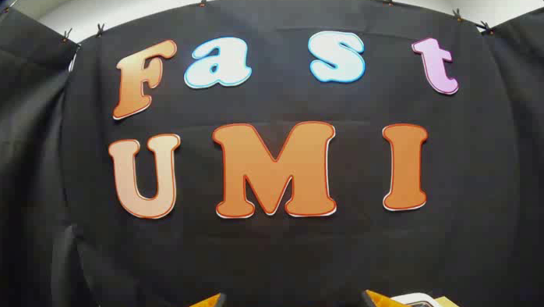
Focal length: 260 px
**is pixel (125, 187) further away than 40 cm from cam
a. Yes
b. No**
a

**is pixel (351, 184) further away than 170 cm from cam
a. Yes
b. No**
b

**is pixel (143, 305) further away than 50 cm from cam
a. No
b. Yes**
b

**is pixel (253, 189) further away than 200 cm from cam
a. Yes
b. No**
b

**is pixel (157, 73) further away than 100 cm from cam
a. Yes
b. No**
b

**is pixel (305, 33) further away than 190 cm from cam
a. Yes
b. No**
b

